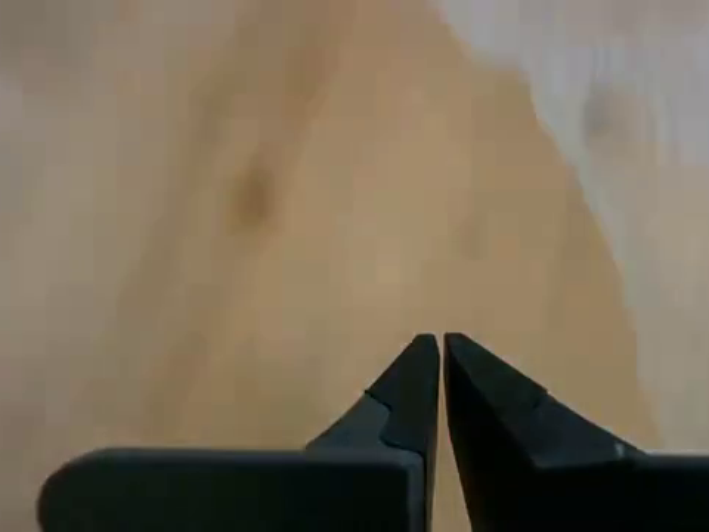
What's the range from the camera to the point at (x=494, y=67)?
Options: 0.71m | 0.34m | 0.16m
0.16m
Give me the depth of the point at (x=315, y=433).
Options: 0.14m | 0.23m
0.14m
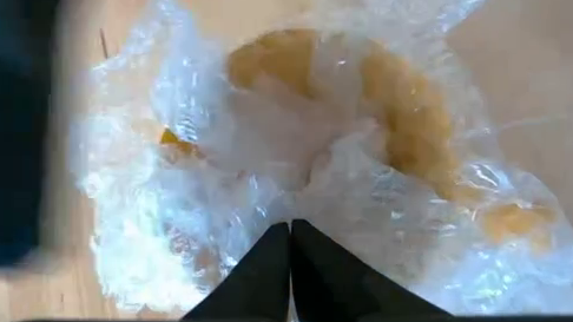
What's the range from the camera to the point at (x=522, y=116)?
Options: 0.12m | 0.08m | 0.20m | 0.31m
0.20m
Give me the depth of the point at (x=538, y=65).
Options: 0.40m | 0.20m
0.20m
